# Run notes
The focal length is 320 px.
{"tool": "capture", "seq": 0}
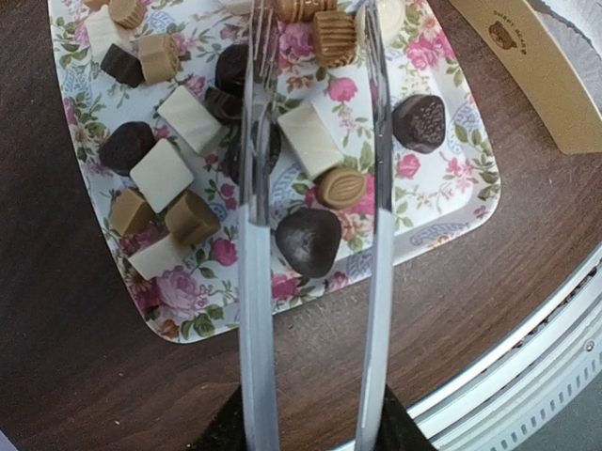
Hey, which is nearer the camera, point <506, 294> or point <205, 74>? point <205, 74>
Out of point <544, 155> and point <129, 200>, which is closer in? point <129, 200>
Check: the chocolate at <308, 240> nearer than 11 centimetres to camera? no
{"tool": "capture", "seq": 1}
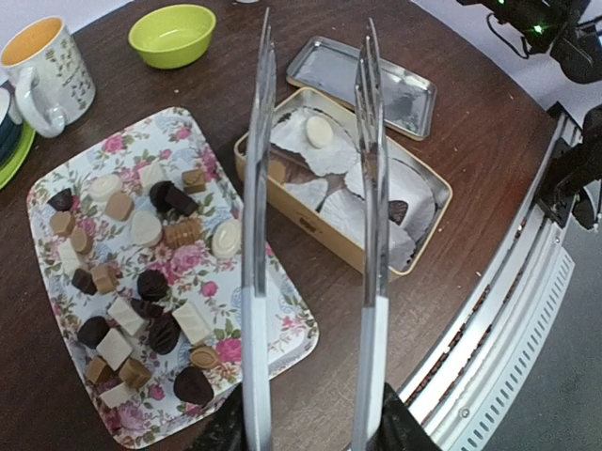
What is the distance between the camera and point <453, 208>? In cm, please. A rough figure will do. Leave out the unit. 35
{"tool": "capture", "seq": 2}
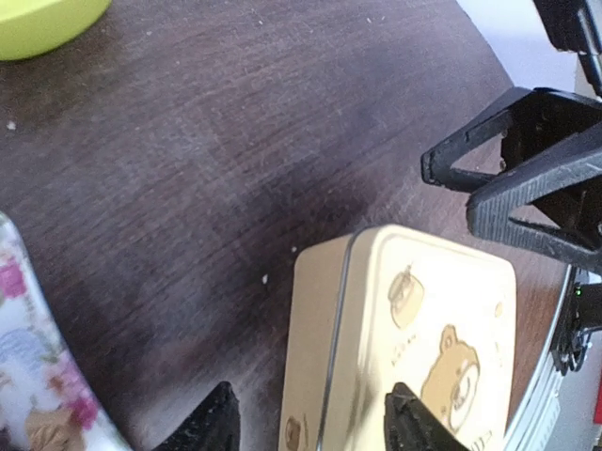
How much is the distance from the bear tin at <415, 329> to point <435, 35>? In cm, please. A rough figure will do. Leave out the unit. 31
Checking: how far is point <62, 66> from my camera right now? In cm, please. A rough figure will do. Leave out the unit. 11
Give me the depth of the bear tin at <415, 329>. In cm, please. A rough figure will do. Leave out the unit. 11
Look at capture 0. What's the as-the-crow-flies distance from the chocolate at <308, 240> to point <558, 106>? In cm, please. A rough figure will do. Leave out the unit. 17
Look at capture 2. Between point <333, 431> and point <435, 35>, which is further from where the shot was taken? point <435, 35>
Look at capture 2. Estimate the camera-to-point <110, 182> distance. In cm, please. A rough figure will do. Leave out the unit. 12
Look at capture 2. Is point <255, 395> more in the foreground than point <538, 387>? yes
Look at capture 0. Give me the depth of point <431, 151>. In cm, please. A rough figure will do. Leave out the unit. 15
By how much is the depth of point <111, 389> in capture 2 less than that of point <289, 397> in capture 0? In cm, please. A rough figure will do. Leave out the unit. 8
